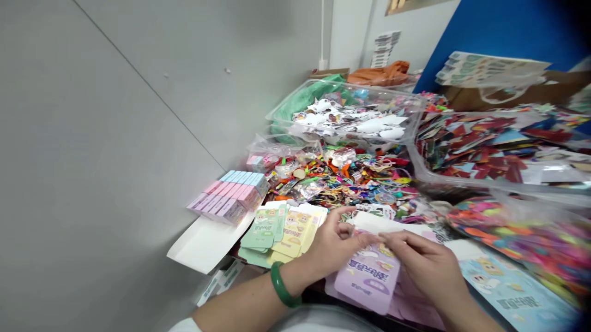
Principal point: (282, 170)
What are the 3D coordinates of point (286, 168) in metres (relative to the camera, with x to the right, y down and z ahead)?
(0.017, -0.009, 0.572)

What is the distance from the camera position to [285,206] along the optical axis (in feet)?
1.284

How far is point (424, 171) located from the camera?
1.084ft

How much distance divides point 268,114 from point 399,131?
42.1 cm

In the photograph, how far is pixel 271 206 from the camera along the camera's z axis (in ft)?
1.330

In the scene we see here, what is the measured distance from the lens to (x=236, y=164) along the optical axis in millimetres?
563

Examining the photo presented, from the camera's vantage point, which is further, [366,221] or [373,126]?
[373,126]

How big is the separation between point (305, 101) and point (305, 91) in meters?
0.048

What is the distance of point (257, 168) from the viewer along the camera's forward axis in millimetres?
536

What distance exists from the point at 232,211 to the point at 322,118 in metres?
0.538

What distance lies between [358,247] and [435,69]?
4.212 ft

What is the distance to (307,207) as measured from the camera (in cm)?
37.8

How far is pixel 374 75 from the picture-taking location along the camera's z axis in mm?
1229

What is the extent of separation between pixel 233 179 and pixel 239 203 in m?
0.115

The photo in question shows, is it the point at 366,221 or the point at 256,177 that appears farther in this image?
the point at 256,177

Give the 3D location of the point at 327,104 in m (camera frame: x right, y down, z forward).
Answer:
(0.182, -0.352, 0.587)

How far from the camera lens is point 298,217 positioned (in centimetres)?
35.6

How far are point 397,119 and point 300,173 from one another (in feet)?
1.270

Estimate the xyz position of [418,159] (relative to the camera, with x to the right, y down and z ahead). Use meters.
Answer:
(0.334, -0.034, 0.354)

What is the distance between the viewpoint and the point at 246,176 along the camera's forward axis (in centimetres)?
47.4
